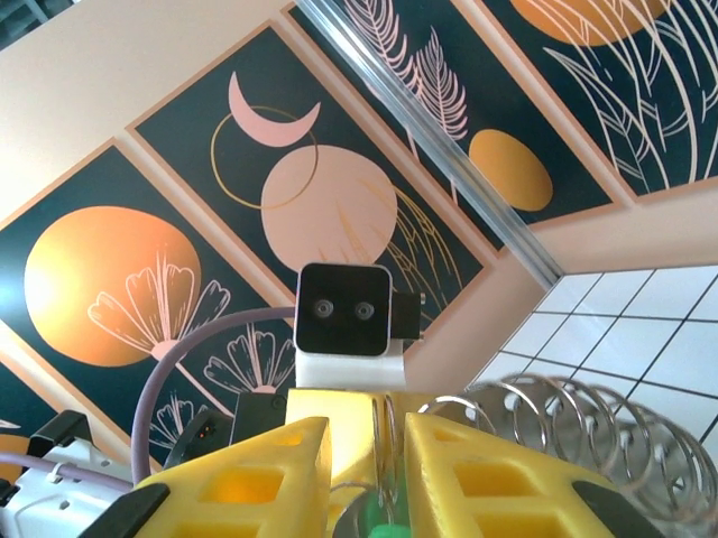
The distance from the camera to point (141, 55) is 0.742 meters.
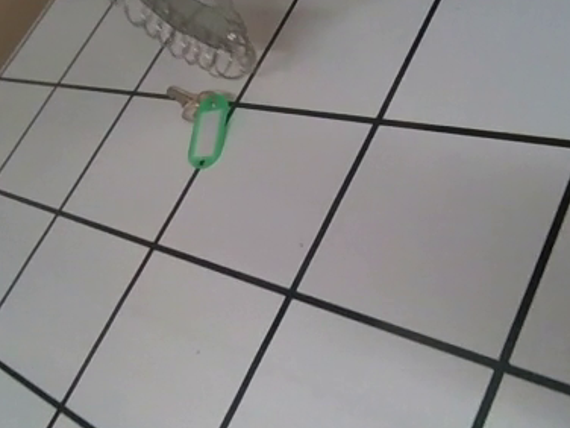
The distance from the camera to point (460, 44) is 0.312 meters.
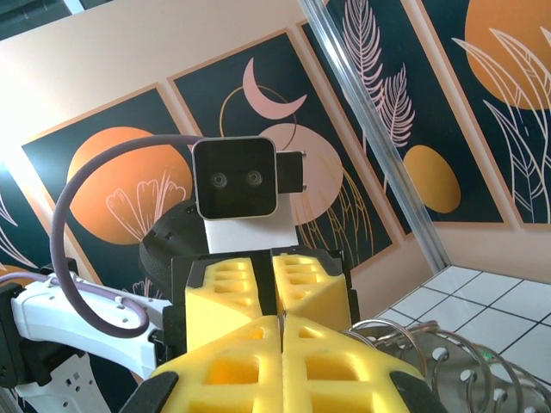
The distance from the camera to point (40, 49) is 0.714 meters.
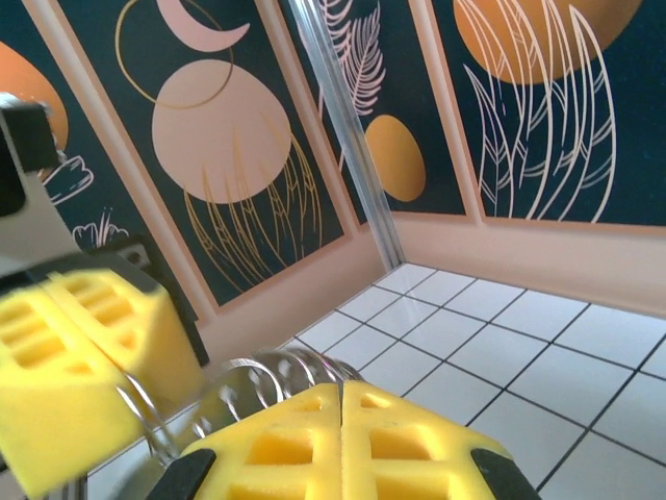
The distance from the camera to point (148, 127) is 0.685 meters.
